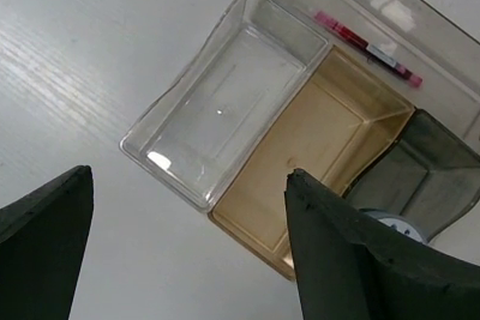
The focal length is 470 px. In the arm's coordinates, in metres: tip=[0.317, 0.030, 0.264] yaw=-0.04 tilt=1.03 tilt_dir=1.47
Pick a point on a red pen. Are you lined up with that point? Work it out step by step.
Red pen: pixel (366, 48)
Going straight down, the gripper lands at: (174, 186)
Error right in the image ≈ 0.169 m
Error up in the image ≈ 0.120 m
Image right, in the arm's axes = (cos(yaw), sin(yaw)) = (cos(-0.04), sin(-0.04)) = (0.999, -0.040)
Image up, in the arm's axes = (-sin(yaw), cos(yaw)) = (0.040, 0.999)
Move = error right · image right + error up · image up = 0.169 · (0.999, -0.040) + 0.120 · (0.040, 0.999) = (0.174, 0.113) m
Goal = tip + move = (0.317, 0.030) + (0.174, 0.113) = (0.491, 0.143) m
Distance to move = √(0.174² + 0.113²) = 0.207 m
Lined up (within 0.02 m)? 0.207 ≥ 0.02, so no
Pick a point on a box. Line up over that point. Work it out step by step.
Box: pixel (226, 103)
Going straight down, the gripper lands at: (174, 186)
Error right in the image ≈ 0.044 m
Error up in the image ≈ 0.070 m
Image right, in the arm's axes = (cos(yaw), sin(yaw)) = (cos(-0.04), sin(-0.04)) = (0.999, -0.040)
Image up, in the arm's axes = (-sin(yaw), cos(yaw)) = (0.040, 0.999)
Move = error right · image right + error up · image up = 0.044 · (0.999, -0.040) + 0.070 · (0.040, 0.999) = (0.047, 0.068) m
Goal = tip + move = (0.317, 0.030) + (0.047, 0.068) = (0.364, 0.098) m
Distance to move = √(0.047² + 0.068²) = 0.083 m
Lined up already (within 0.02 m)? 0.083 ≥ 0.02, so no
